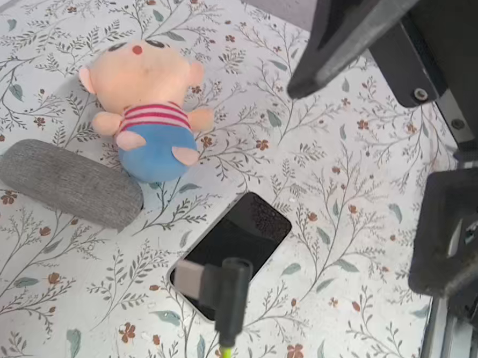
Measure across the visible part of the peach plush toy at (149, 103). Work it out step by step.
Real size ≈ 15.0 cm
Edge pixels: (133, 42), (169, 180)
Apparent size = √((169 - 133)² + (180 - 42)²) = 143 px
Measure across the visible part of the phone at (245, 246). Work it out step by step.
Real size ≈ 6.9 cm
Edge pixels: (216, 222), (264, 262)
Apparent size = √((264 - 216)² + (262 - 222)²) = 62 px
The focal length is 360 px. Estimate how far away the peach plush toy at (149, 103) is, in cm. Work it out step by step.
Depth = focal length × real size / apparent size = 360 × 15.0 / 143 = 37.8 cm
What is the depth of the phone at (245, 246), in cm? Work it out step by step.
Depth = focal length × real size / apparent size = 360 × 6.9 / 62 = 40.1 cm
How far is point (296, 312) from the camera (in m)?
0.377
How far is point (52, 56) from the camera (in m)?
0.508
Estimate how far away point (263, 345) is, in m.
0.356
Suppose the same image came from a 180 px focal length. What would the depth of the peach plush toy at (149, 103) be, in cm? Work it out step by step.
Depth = focal length × real size / apparent size = 180 × 15.0 / 143 = 18.9 cm
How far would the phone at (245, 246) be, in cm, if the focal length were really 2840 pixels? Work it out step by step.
Depth = focal length × real size / apparent size = 2840 × 6.9 / 62 = 316.1 cm
